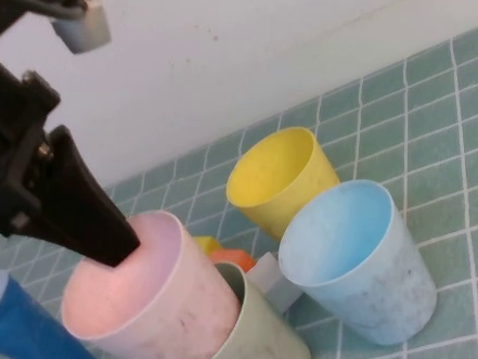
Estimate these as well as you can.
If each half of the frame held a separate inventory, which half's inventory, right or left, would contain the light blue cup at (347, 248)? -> right
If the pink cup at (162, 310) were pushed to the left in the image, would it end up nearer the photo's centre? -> no
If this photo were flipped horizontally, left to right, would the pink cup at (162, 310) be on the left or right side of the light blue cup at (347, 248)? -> right
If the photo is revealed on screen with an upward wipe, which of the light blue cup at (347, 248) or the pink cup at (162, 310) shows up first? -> the pink cup
